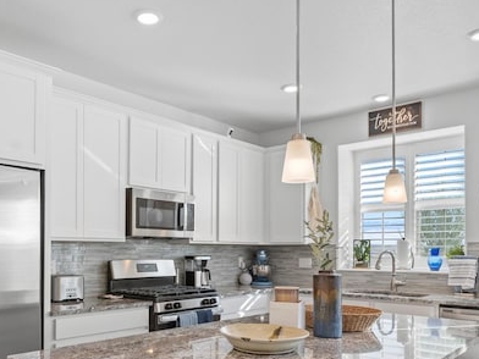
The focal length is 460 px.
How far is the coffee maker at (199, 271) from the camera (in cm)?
458.6
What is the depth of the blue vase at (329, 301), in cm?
182.4
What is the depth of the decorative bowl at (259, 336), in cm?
158.4
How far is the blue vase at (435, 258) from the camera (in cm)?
421.5
